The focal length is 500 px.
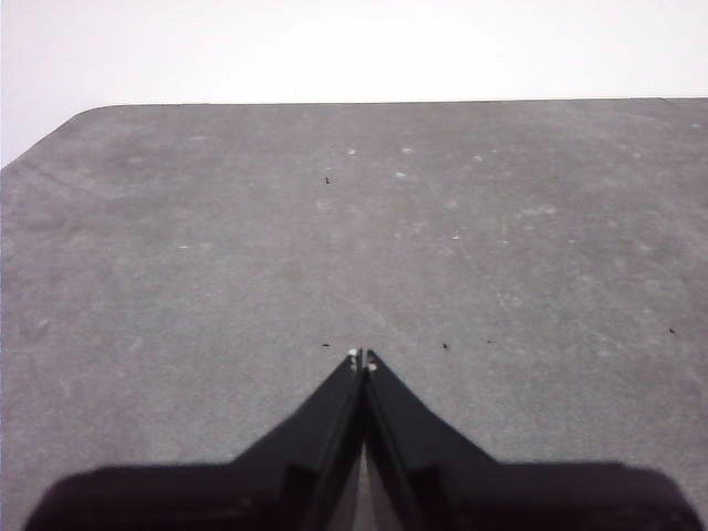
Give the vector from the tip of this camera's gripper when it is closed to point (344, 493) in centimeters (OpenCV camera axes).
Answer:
(-0.5, 1.7, -1.9)

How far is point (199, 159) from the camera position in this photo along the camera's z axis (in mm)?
561

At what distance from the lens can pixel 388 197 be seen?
1.591 ft

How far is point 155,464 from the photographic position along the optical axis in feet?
0.797

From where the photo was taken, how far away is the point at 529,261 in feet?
1.288

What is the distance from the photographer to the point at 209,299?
1.150 ft

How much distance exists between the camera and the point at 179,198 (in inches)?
18.88

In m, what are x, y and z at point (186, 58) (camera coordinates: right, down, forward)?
(-0.236, -0.280, 0.680)

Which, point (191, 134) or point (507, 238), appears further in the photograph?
point (191, 134)

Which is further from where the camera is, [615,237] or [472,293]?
[615,237]

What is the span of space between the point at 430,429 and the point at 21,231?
17.95 inches

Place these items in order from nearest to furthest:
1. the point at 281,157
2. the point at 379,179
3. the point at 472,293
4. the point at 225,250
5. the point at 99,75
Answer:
the point at 472,293, the point at 225,250, the point at 379,179, the point at 281,157, the point at 99,75

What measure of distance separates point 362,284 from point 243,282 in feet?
0.284

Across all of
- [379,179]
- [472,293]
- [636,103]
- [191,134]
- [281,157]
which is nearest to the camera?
[472,293]

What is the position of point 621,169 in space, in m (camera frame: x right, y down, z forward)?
(0.279, -0.104, 0.544)

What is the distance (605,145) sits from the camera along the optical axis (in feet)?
1.987

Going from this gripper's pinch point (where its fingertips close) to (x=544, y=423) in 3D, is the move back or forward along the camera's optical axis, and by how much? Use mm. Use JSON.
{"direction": "forward", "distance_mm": 140}

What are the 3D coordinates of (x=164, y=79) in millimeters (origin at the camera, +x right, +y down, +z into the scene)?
(-271, -256, 691)

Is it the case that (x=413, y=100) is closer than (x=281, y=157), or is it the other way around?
(x=281, y=157)

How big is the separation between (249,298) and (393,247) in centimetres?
12.5

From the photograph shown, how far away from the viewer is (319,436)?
0.087 m

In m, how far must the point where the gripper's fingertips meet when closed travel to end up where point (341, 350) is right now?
0.187

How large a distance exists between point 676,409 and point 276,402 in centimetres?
21.6

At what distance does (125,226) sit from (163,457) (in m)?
0.251

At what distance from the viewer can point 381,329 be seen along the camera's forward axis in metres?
0.325

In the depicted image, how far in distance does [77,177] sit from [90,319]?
0.251 m

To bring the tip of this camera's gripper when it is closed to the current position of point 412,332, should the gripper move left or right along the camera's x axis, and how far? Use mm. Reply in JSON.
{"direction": "right", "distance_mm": 31}
